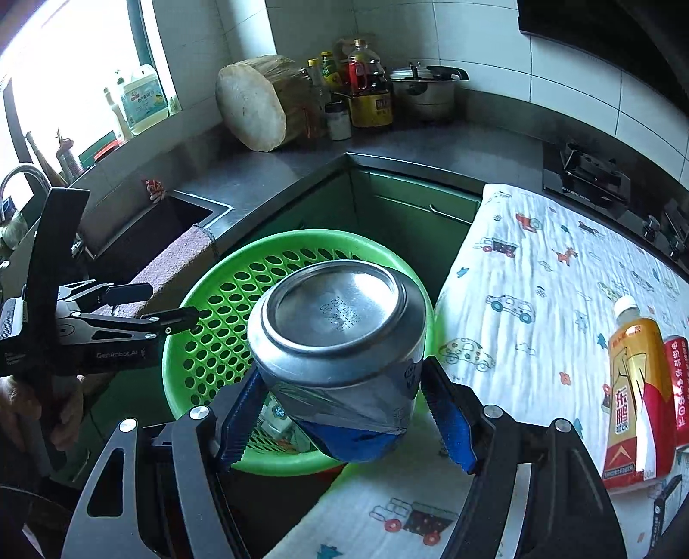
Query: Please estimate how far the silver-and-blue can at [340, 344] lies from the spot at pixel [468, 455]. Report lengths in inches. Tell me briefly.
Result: I get 2.1 inches.
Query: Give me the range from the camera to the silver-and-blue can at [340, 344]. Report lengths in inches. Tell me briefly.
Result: Somewhere near 3.2 inches.
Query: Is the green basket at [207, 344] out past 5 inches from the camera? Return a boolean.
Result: true
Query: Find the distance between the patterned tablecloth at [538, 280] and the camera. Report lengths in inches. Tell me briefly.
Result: Approximately 9.0 inches.
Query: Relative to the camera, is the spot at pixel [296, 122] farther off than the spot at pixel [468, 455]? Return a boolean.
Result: true
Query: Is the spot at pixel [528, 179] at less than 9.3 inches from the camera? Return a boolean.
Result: false
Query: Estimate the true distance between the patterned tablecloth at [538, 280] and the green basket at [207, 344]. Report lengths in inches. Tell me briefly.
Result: It's about 15.2 inches.
